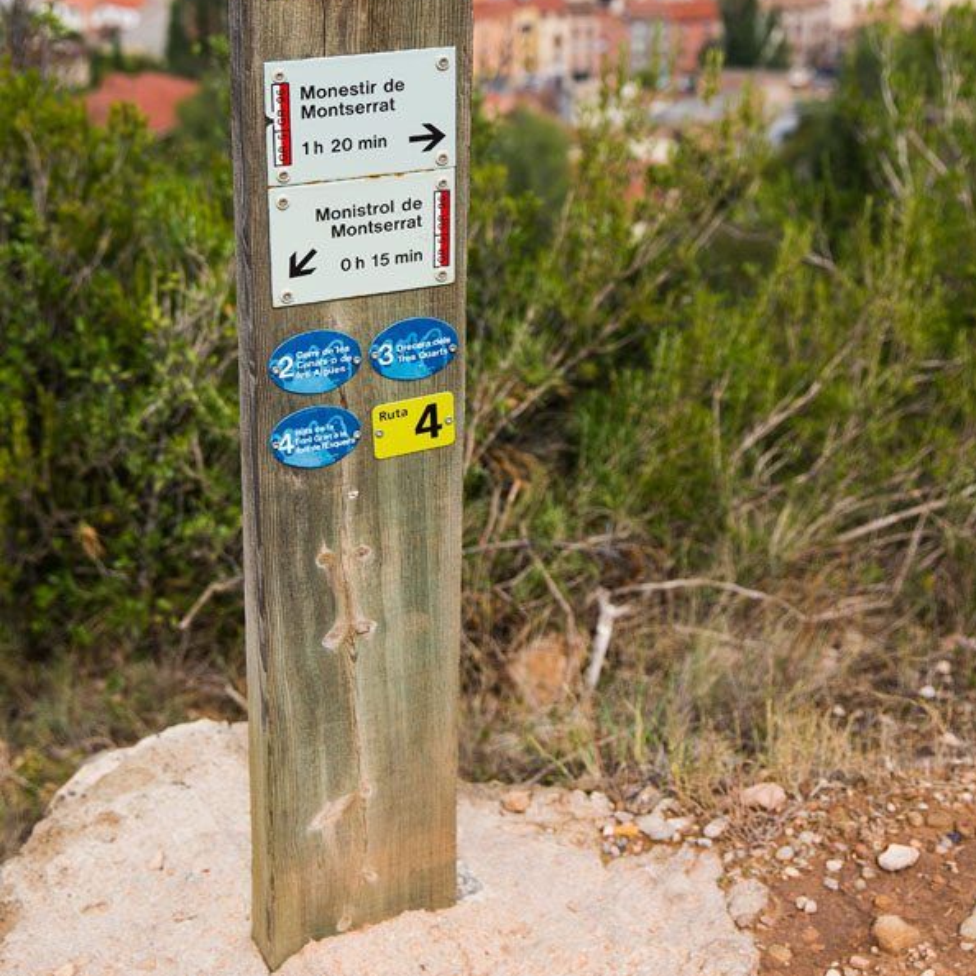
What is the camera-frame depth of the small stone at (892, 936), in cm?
208.2
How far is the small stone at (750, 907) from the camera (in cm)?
216.4
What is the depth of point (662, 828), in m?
2.303
